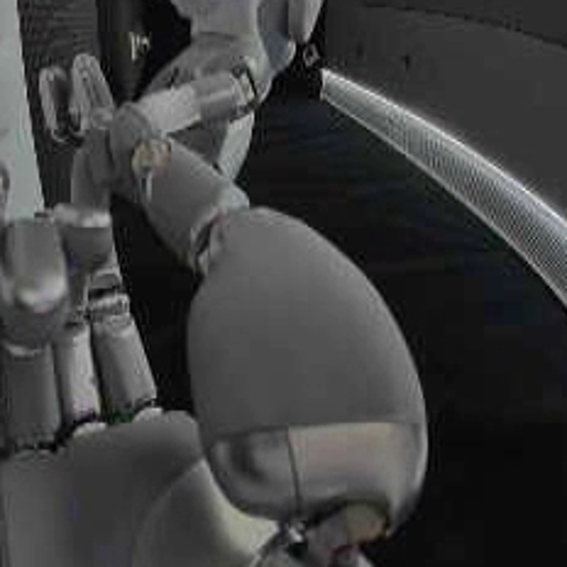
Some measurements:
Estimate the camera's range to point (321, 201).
173.3cm.
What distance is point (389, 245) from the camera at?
149.5cm.
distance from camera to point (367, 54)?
223.5cm.
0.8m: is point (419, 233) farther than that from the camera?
Yes.
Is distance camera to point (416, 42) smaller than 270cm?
Yes.
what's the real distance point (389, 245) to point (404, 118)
94.7cm.
